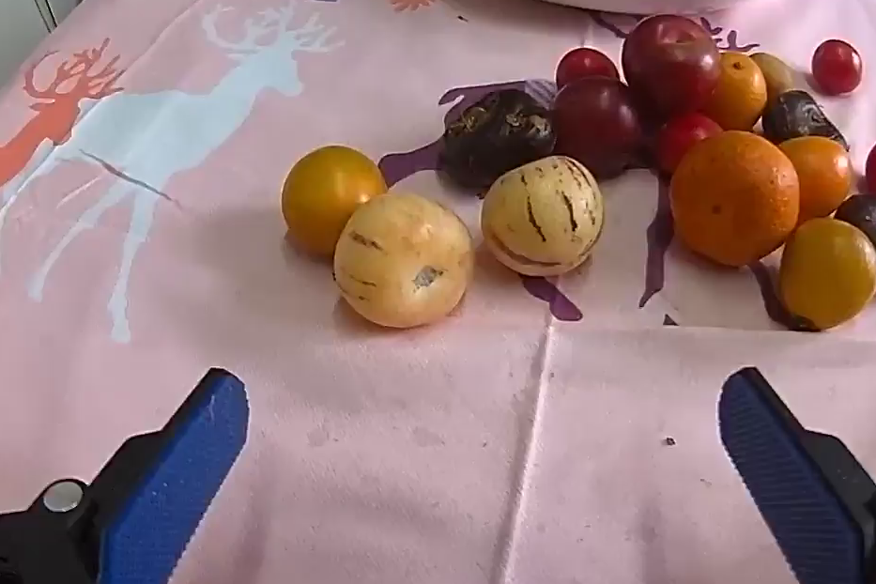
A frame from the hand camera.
Which way, left or right, should the pale yellow fruit @ (404, 259) be dragged across the image to reach the orange @ (732, 192)?
Right.
Is the pale yellow fruit @ (404, 259) less wide than 20 mm?
No.
